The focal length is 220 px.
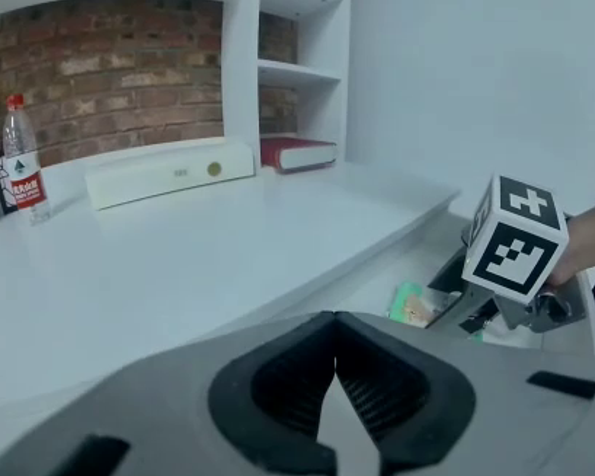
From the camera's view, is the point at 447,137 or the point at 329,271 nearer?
the point at 329,271

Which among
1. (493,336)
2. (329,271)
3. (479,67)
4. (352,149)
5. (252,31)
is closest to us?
(329,271)

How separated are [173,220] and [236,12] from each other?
51.8 cm

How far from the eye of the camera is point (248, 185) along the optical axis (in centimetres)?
42.0

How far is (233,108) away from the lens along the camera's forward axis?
50.9 cm

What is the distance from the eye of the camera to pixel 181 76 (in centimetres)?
53.2

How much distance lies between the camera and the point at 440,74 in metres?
0.52

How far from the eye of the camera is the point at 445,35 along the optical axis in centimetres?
44.1

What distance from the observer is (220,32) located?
0.52 metres

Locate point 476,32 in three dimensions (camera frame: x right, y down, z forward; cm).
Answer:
(54.3, -63.2, 36.2)

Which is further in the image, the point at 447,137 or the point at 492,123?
the point at 447,137

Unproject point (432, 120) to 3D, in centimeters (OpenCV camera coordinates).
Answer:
(47.5, -41.3, 61.5)

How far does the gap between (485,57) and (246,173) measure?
0.79 metres

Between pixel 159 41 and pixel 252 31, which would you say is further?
pixel 159 41

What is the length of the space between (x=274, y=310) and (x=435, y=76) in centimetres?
86.3

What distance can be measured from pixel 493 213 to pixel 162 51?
32.64 inches

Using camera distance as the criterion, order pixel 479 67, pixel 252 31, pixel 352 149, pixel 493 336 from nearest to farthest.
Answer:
1. pixel 493 336
2. pixel 252 31
3. pixel 479 67
4. pixel 352 149

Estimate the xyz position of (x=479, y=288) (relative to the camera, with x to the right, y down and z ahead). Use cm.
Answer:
(15.9, 5.1, 15.7)

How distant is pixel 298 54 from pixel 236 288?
0.79m

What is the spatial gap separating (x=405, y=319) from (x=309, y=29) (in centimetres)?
82.3

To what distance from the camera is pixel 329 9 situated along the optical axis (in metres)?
0.43

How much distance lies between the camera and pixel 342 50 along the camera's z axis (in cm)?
47.0

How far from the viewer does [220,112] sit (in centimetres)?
65.0
